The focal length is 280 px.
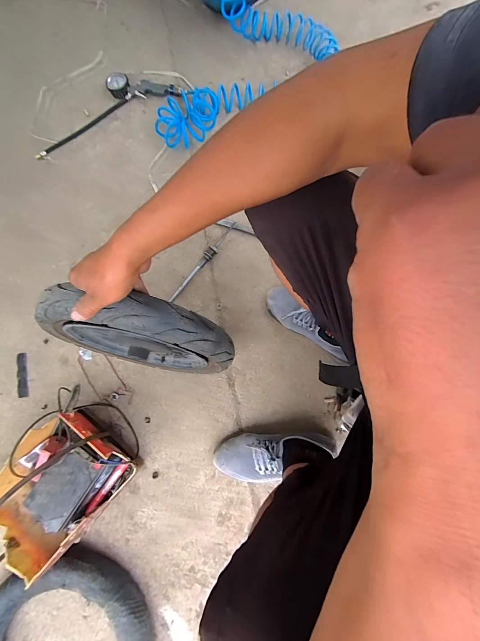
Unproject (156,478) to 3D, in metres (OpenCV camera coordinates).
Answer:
(-0.194, 0.369, 0.647)

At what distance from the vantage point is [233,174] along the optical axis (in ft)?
0.82

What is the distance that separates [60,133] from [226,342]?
87.7cm

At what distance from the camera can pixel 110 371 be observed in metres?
0.71

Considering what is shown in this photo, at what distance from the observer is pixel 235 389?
0.69 meters

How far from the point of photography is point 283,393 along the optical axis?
2.245 feet

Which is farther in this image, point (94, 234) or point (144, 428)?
point (94, 234)

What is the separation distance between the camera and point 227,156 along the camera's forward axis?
24.8 cm

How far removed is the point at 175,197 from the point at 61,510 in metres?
0.63

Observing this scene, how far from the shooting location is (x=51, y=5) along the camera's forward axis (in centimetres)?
89.3

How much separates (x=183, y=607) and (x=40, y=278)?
866 millimetres

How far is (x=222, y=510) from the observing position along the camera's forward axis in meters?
0.63

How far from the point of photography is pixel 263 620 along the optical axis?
0.20 metres

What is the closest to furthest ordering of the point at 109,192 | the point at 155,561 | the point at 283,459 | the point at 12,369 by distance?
the point at 283,459, the point at 155,561, the point at 12,369, the point at 109,192

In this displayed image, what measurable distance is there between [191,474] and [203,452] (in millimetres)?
56

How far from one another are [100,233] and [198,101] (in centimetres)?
47.0

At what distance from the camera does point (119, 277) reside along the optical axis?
31.9 centimetres

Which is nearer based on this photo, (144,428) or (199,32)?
(144,428)

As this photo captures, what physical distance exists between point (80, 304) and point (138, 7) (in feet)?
3.72

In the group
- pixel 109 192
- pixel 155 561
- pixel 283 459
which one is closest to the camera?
pixel 283 459

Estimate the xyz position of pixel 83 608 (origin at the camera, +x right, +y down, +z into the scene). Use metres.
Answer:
(-0.339, 0.622, 0.599)

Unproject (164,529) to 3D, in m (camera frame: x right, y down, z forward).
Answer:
(-0.171, 0.472, 0.628)

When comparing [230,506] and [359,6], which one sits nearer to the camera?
[230,506]
